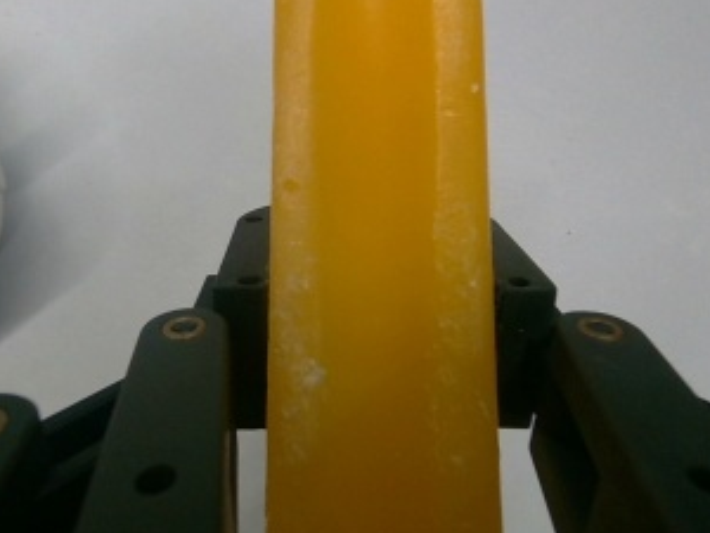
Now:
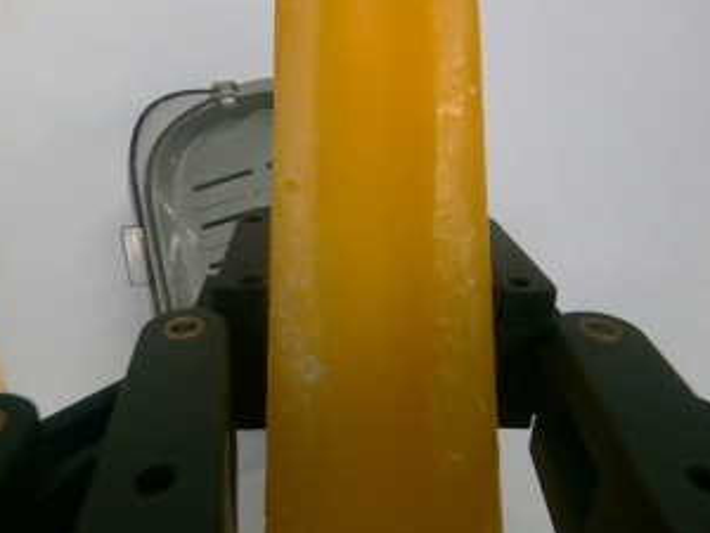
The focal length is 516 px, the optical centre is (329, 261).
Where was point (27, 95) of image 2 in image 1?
out of view
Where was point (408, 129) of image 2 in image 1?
moved
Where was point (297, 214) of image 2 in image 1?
moved
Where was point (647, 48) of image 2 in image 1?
out of view
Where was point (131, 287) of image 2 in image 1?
out of view
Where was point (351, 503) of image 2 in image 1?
moved
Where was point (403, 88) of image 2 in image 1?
moved
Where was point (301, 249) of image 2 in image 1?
moved
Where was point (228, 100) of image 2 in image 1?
out of view
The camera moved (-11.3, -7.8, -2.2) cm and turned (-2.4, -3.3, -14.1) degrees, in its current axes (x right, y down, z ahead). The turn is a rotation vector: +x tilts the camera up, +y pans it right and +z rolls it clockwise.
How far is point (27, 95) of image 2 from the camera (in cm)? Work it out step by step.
Match in image 1: out of view, so can't triangulate
Estimated depth ≈ 23.8 cm
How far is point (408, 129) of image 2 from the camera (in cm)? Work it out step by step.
Match in image 1: it moved, so can't triangulate
Estimated depth ≈ 7.4 cm
